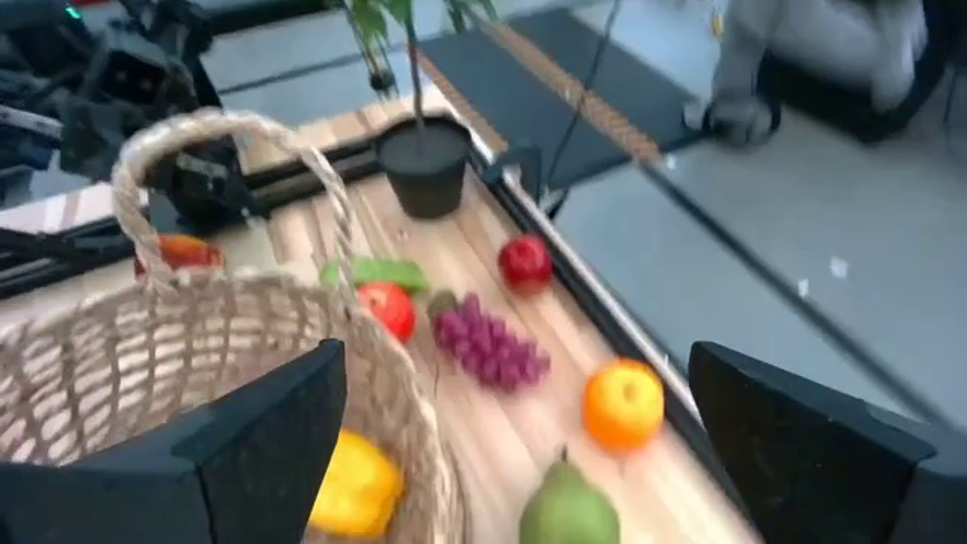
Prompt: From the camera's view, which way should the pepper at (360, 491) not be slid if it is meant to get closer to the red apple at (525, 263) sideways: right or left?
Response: left

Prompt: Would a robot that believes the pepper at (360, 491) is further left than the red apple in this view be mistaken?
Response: no

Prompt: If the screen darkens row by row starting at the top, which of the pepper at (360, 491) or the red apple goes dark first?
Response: the red apple

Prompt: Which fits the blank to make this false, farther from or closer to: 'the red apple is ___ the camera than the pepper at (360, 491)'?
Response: closer to

